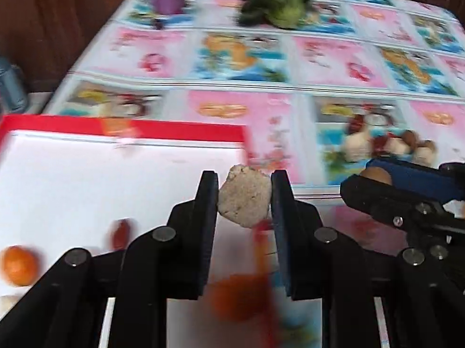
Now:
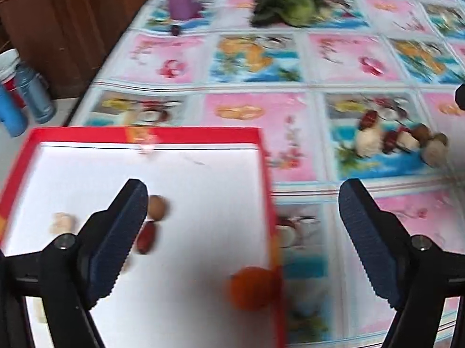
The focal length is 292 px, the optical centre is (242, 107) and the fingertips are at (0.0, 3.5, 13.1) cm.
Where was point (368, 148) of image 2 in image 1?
[355, 152]
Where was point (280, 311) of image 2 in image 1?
[269, 322]
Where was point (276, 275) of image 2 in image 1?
[264, 284]
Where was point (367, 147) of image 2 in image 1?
[354, 151]
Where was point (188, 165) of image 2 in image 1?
[168, 162]
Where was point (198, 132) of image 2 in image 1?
[179, 128]
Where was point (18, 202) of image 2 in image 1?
out of view
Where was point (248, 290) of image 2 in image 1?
[234, 299]
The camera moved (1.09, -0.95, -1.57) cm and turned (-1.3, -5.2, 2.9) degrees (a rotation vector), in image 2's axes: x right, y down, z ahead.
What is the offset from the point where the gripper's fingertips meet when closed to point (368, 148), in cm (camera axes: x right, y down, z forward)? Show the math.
Same point in image 1: (355, 152)
Lens distortion: too large to triangulate
Estimated depth ≈ 27.4 cm
Right of the camera ≈ 12.8 cm
Down from the camera ≈ 4.1 cm
Offset = (right, down, depth) - fingertips = (12.8, 4.1, 27.4) - (0.0, 3.5, 13.1) = (12.8, 0.6, 14.3) cm
Between the fingers? no
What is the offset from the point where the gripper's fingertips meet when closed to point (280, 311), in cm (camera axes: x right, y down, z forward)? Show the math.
Same point in image 1: (269, 322)
Lens distortion: large, but it has little effect on this depth
Without the rotation = (269, 322) rotated by (1.3, 5.2, -2.9) degrees = (306, 313)
Shift in x = 306 - 280 = 26 px
Pixels from centre = 306 - 242 = 64 px
Depth = (focal length * move right - pixels from centre * move ahead) / shift = (292 * 1.09 - 64 * (-1.57)) / 26 = (318.28 - (-100.48)) / 26 = 418.76 / 26 = 16.1 cm
Right of the camera ≈ 2.6 cm
Down from the camera ≈ 13.9 cm
Offset = (right, down, depth) - fingertips = (2.6, 13.9, 16.1) - (0.0, 3.5, 13.1) = (2.6, 10.4, 3.0) cm
Between the fingers? no
